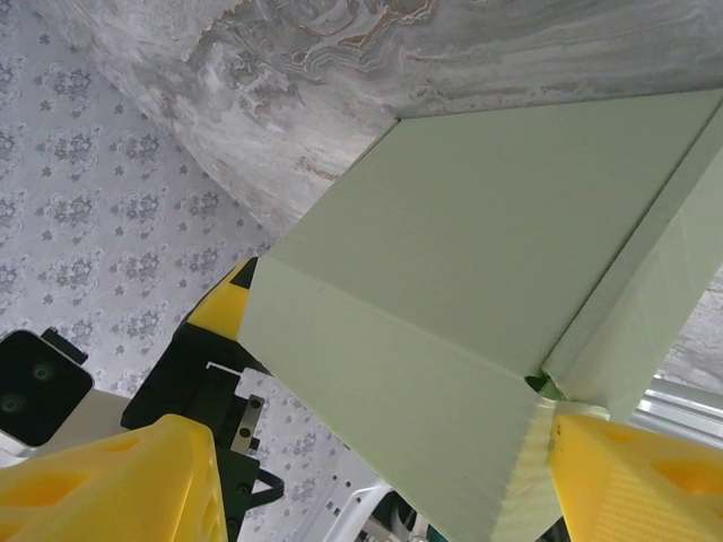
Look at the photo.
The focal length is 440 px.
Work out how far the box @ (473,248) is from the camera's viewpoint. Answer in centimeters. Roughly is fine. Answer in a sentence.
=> The distance between the lens and the box @ (473,248) is 13 centimeters.
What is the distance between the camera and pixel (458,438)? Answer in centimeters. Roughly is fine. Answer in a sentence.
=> Pixel (458,438) has a depth from the camera of 11 centimeters.
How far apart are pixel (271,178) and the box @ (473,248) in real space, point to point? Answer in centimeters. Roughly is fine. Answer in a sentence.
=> The distance of pixel (271,178) from the box @ (473,248) is about 36 centimeters.
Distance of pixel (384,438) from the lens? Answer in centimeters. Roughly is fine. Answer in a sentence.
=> From the lens, pixel (384,438) is about 13 centimeters away.
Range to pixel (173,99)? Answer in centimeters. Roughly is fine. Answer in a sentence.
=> In camera coordinates, pixel (173,99) has a depth of 46 centimeters.
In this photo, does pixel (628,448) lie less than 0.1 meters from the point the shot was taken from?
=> Yep.
